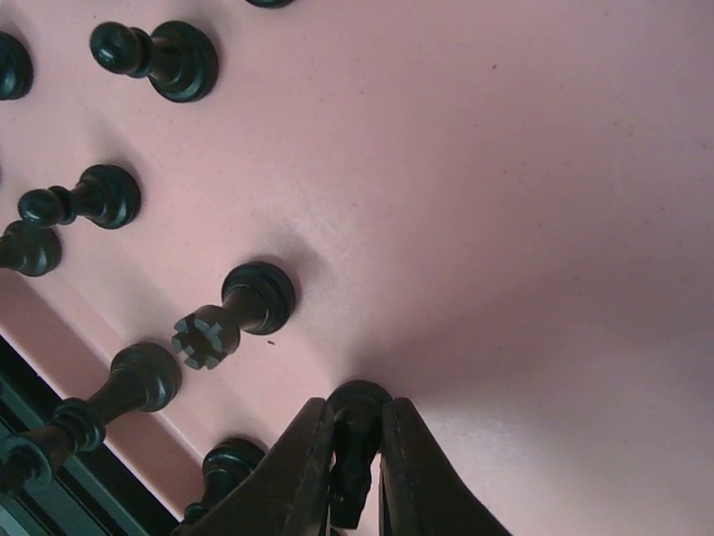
> How far is the spot at 153,504 from where the picture was taken? Reply in plain English.
Its depth is about 6.1 inches.
> How far is the spot at 449,44 from where the picture was taken? Reply in plain English.
Its depth is about 3.1 inches.
> How far is the spot at 211,385 from where the picture was taken? Reply in plain English.
Its depth is about 4.7 inches.
> How far is the spot at 556,327 from where the picture was taken? Reply in plain English.
Its depth is about 3.5 inches.
